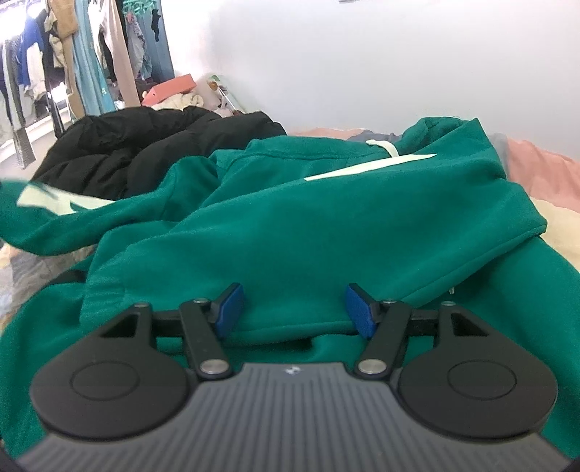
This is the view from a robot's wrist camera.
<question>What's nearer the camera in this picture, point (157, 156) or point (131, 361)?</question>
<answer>Point (131, 361)</answer>
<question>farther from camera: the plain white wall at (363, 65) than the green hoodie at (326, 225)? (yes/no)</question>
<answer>Yes</answer>
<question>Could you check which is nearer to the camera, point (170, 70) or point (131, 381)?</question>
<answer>Point (131, 381)</answer>
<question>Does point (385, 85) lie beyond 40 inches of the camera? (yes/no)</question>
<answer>Yes</answer>
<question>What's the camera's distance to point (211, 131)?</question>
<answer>18.8 inches</answer>
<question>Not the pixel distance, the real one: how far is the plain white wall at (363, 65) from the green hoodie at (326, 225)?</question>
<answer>55.9 inches</answer>
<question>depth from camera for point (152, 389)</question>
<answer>1.8 inches</answer>
